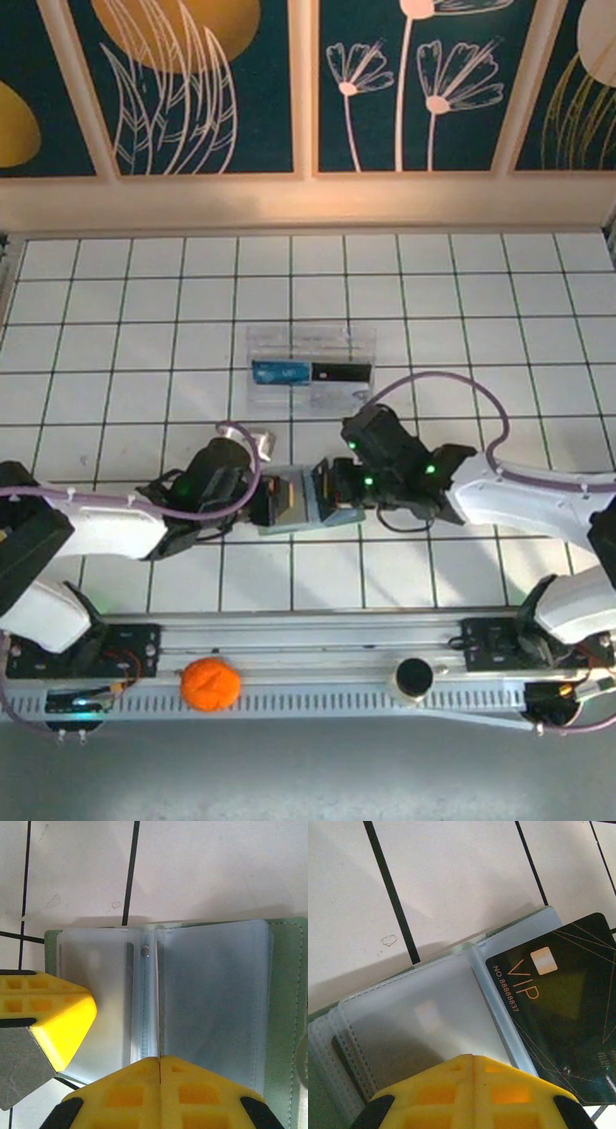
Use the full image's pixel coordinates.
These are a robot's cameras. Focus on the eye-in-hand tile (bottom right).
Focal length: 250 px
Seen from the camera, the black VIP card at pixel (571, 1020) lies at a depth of 10.7 centimeters.
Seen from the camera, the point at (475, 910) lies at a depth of 13.1 centimeters.
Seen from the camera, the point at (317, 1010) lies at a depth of 8.7 centimeters.
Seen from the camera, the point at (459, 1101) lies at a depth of 6.2 centimeters.
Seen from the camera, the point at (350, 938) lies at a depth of 9.7 centimeters.
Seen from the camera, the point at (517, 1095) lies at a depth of 7.2 centimeters.
